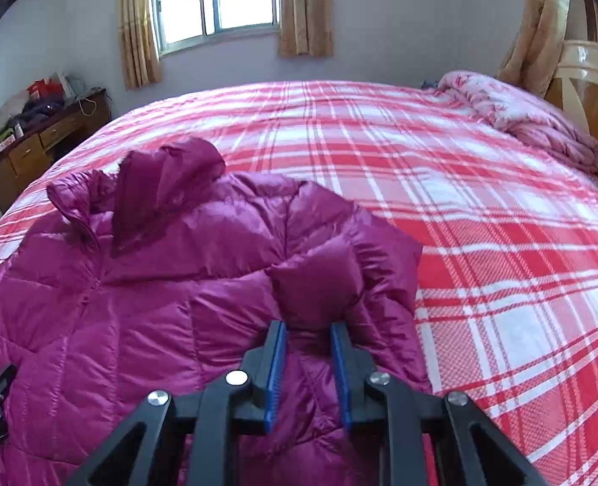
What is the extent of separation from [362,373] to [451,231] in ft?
0.57

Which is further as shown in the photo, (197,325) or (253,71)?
(253,71)

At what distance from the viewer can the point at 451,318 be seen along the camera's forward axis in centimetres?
13.8

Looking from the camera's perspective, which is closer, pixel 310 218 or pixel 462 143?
pixel 310 218

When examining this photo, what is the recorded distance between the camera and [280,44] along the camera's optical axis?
4.610 feet

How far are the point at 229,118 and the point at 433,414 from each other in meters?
0.57

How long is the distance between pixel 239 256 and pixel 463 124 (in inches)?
24.45

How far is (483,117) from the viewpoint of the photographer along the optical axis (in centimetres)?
54.3

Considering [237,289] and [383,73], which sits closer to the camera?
[237,289]

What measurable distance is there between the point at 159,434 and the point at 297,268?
0.09 meters

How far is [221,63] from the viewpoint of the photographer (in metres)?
1.53

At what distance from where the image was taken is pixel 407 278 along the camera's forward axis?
12.2 cm

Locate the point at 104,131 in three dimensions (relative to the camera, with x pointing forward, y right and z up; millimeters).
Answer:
(720, -737, 443)

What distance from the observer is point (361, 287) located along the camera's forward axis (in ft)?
0.37

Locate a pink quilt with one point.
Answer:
[524,117]

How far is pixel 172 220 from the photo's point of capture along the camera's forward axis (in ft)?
0.57

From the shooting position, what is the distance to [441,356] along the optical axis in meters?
0.12

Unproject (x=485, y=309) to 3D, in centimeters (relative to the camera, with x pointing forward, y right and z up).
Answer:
(14.1, 12.8, -4.3)
